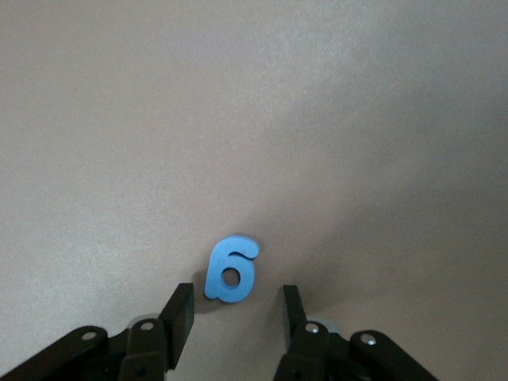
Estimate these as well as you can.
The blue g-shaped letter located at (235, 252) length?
A ruler laid along the blue g-shaped letter located at (235, 252) would read about 3.4 cm.
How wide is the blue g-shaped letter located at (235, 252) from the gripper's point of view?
For the blue g-shaped letter located at (235, 252), the width is 2.3 cm.
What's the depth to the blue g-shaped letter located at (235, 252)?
The depth at the blue g-shaped letter located at (235, 252) is 15.4 cm.
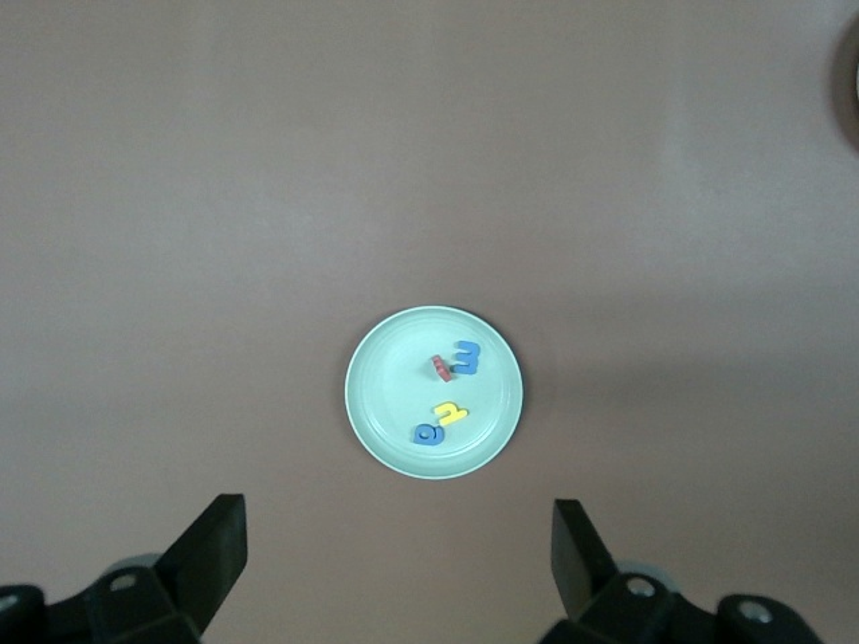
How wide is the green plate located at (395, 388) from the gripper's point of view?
For the green plate located at (395, 388), the width is 20.1 cm.
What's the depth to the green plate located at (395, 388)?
The depth at the green plate located at (395, 388) is 60.9 cm.
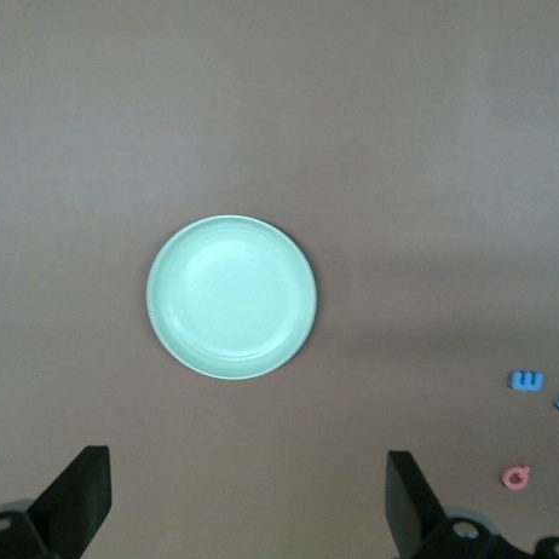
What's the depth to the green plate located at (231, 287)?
The depth at the green plate located at (231, 287) is 57.9 cm.
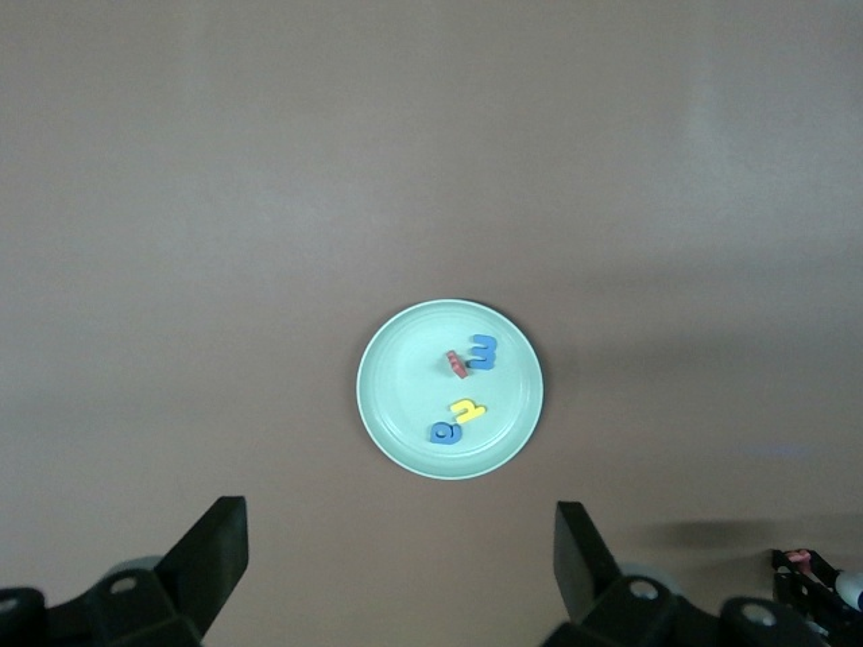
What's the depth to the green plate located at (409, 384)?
The depth at the green plate located at (409, 384) is 58.6 cm.
